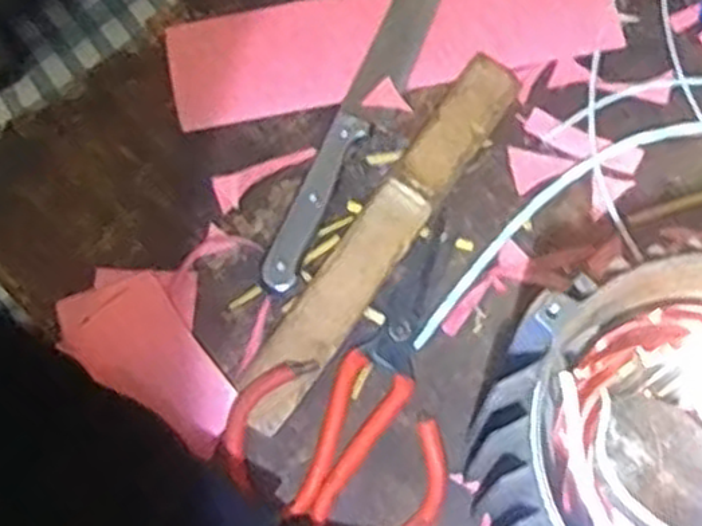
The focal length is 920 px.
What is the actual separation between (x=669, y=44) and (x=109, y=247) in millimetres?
351

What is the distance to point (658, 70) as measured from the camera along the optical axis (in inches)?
21.42

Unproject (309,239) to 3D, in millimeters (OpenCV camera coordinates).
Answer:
(-23, -13, 501)

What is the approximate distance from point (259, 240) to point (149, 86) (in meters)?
0.119

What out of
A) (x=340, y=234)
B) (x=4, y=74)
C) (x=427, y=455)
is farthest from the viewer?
(x=4, y=74)

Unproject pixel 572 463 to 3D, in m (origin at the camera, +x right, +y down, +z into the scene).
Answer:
(0.083, 0.075, 0.340)

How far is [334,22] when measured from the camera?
0.560 meters

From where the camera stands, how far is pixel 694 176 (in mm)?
521

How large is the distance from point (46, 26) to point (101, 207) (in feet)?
1.089

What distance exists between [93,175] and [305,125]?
12.6 cm

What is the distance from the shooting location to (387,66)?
1.787ft

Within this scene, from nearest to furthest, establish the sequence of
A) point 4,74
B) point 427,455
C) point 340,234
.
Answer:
point 427,455, point 340,234, point 4,74

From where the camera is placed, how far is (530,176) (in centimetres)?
52.8

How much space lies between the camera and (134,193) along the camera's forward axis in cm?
52.9

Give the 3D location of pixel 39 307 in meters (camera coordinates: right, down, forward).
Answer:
(-0.171, 0.025, 0.507)

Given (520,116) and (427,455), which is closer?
(427,455)

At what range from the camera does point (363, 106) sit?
1.754ft

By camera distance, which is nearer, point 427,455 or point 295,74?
point 427,455

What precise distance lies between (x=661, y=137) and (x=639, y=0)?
9.7 centimetres

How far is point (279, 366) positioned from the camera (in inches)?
18.95

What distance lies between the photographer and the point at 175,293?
0.504 metres

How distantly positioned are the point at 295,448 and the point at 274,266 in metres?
0.096

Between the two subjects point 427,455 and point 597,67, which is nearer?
point 427,455
